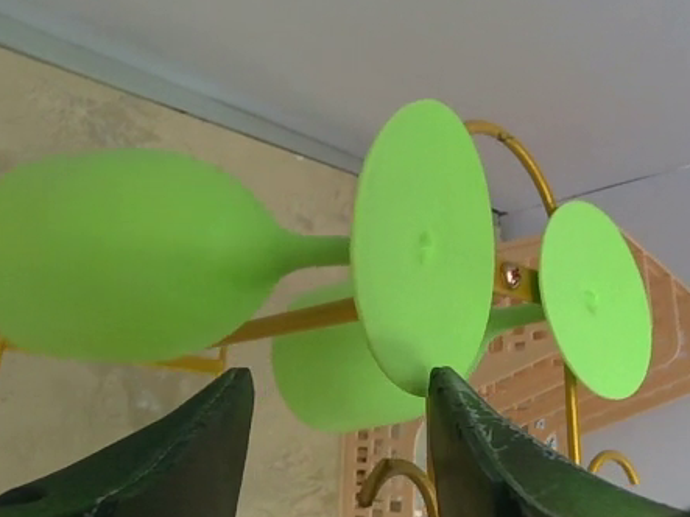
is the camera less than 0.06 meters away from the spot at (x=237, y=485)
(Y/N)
N
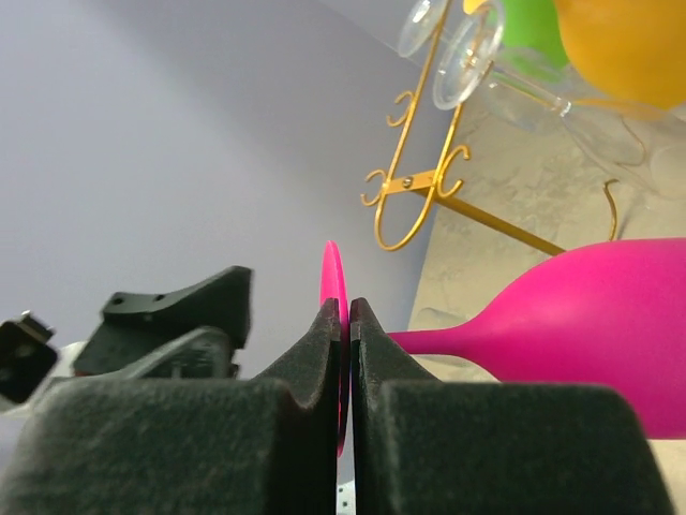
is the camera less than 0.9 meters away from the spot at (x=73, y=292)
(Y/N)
Y
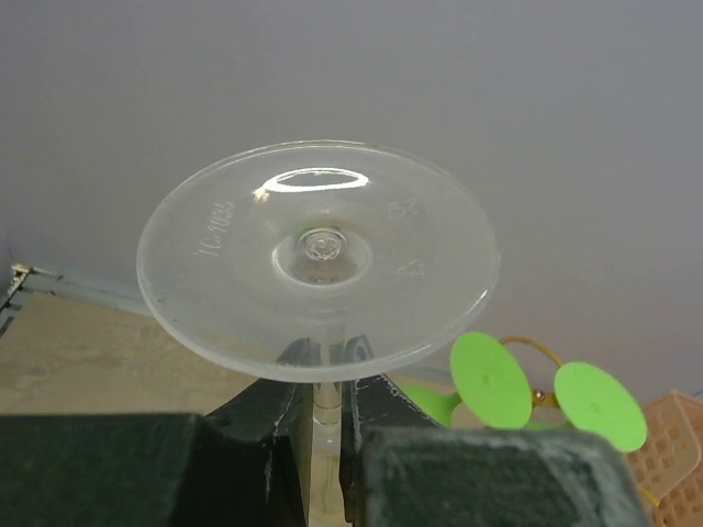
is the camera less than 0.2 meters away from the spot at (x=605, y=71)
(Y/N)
N
